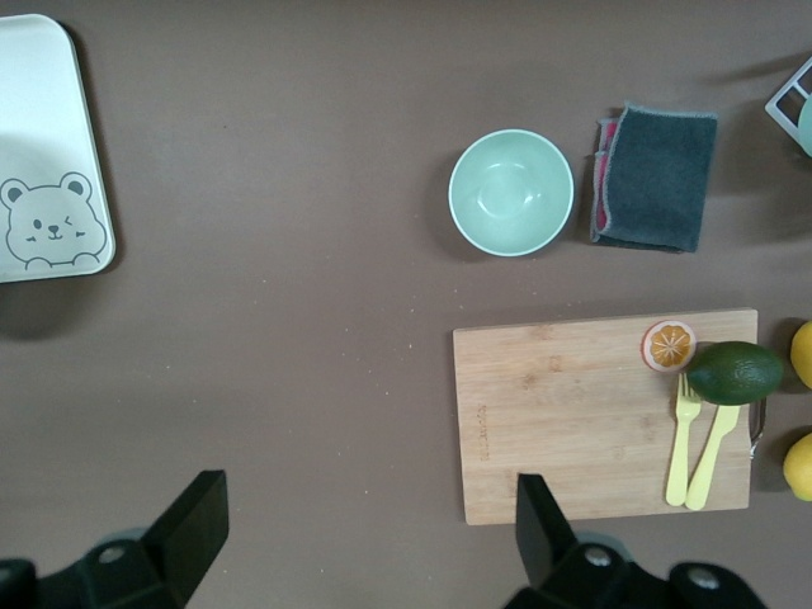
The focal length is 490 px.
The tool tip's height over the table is 39.1 cm.
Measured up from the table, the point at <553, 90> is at 0.0 cm.
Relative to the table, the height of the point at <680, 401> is 2.1 cm.
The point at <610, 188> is 2.5 cm above the table.
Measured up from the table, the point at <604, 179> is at 2.4 cm.
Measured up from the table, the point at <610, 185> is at 2.4 cm.
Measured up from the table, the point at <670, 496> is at 1.6 cm.
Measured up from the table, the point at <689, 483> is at 1.6 cm.
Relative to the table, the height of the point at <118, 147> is 0.0 cm.
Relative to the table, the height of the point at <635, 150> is 1.9 cm.
